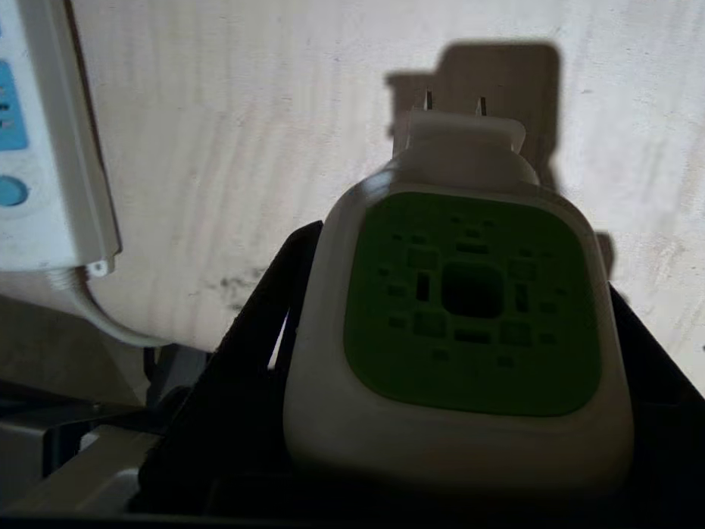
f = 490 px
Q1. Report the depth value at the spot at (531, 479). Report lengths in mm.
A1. 64

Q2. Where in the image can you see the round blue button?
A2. (3, 190)

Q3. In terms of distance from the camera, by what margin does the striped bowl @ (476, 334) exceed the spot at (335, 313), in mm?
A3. No striped bowl in this image

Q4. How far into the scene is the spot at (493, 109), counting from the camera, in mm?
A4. 196

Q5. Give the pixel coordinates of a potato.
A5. Potato not visible

